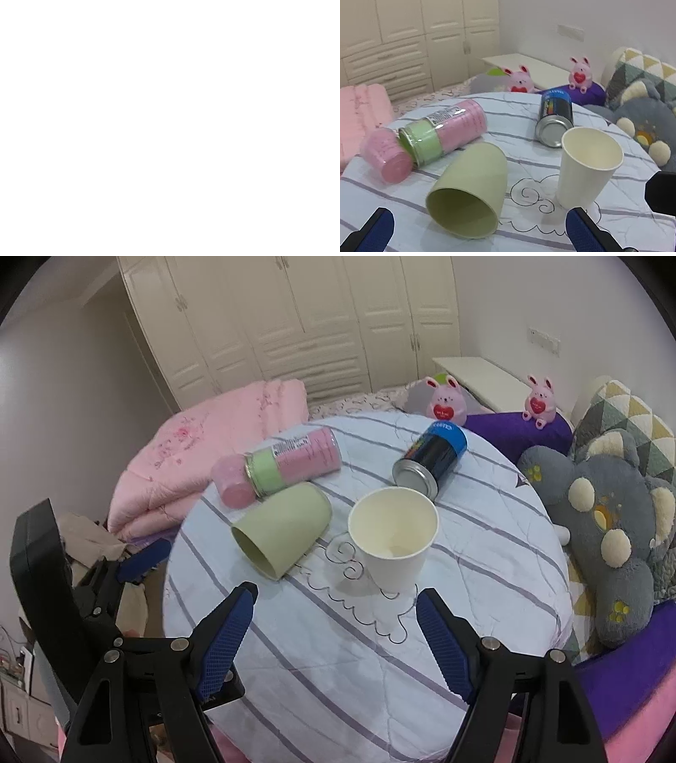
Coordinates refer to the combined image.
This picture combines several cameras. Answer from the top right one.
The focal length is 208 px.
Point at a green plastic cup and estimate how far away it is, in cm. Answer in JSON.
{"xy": [470, 191], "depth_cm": 18.4}
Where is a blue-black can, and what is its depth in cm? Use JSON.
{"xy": [554, 120], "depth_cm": 30.4}
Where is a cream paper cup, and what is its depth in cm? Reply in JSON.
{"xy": [588, 172], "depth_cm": 18.0}
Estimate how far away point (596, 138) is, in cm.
22.0
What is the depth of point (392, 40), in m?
1.56
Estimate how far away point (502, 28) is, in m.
1.86
